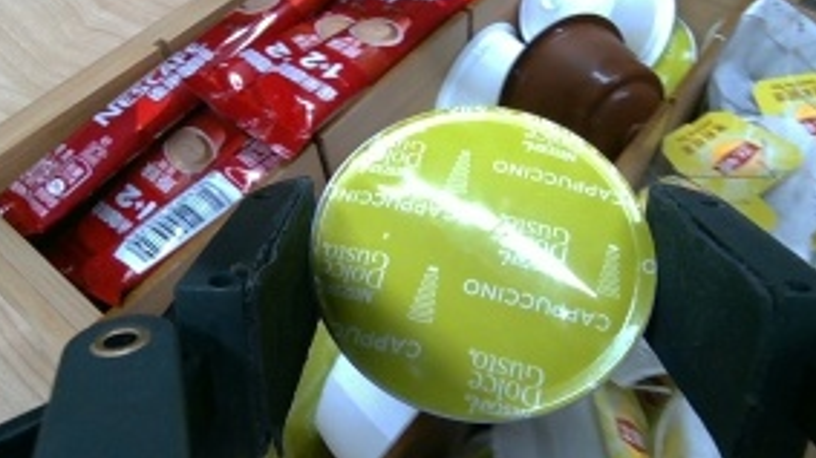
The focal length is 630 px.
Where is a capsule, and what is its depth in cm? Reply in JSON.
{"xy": [482, 260], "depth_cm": 8.4}
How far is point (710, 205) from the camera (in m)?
0.089
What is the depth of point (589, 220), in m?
0.087
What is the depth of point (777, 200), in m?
0.168
